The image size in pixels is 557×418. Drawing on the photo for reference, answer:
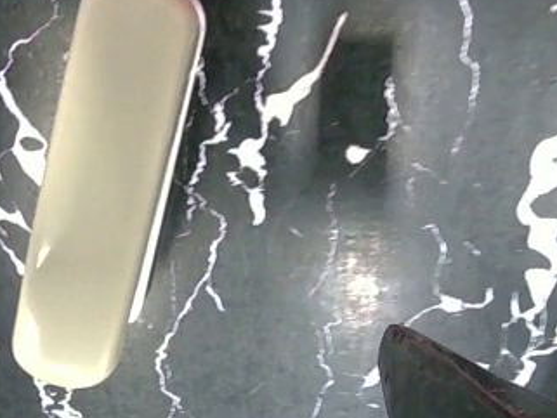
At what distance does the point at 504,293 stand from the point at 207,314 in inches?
3.68

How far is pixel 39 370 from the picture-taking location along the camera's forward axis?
168 millimetres

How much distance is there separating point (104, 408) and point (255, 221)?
88 millimetres

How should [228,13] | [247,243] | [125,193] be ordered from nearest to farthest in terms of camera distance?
1. [125,193]
2. [228,13]
3. [247,243]

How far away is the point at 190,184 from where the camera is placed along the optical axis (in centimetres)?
20.7

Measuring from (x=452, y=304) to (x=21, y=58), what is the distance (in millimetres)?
151

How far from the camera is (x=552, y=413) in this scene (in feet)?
0.320

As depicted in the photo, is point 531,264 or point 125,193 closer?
point 125,193

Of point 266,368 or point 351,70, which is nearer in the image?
point 351,70

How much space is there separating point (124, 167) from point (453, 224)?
0.343ft

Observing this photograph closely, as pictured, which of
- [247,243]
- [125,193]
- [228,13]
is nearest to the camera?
[125,193]

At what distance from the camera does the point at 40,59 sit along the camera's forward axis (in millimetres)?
194

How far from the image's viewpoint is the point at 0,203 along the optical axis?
0.207 meters

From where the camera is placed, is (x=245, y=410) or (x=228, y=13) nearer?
(x=228, y=13)

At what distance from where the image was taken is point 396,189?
0.686 feet

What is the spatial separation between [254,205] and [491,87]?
0.075 m

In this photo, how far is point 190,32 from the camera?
0.160 meters

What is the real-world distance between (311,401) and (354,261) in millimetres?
53

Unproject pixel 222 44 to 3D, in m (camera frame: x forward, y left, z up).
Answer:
(0.195, 0.016, 0.046)

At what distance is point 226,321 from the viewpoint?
0.726ft

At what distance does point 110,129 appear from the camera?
0.518 feet

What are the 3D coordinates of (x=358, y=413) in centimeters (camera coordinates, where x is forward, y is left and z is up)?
(23.2, -2.7, -7.0)

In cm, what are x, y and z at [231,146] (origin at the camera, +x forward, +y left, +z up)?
(20.4, 1.4, 1.8)
